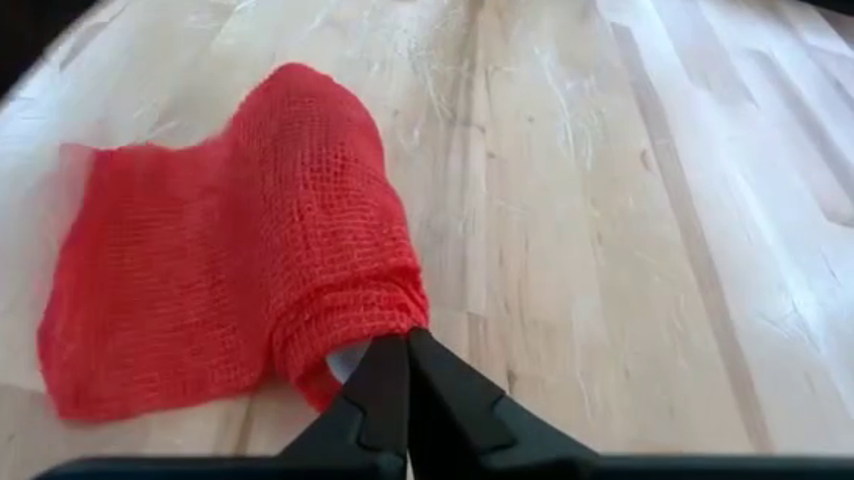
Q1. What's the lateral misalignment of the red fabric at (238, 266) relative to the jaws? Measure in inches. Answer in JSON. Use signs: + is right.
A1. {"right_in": -1.7}

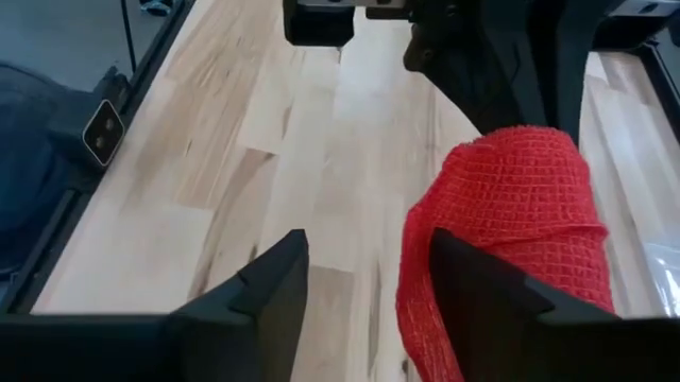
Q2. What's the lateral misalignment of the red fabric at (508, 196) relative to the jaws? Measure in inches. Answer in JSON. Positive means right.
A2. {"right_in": 1.6}

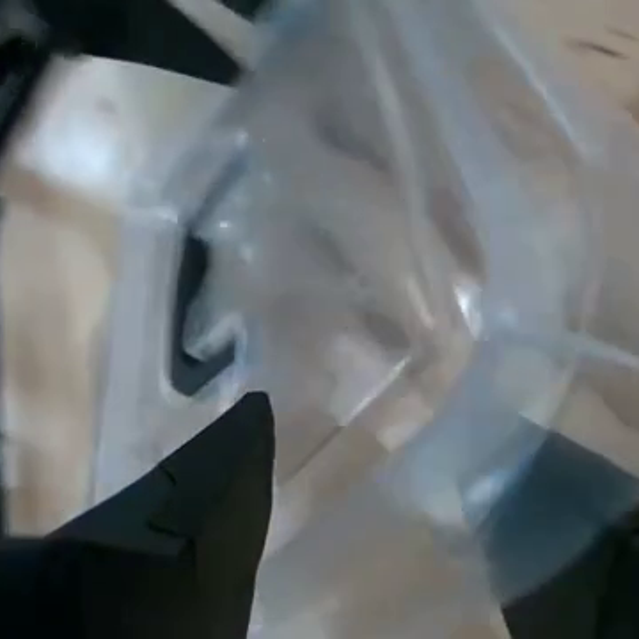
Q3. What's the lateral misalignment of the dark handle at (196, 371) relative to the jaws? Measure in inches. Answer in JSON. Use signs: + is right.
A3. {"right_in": -2.4}

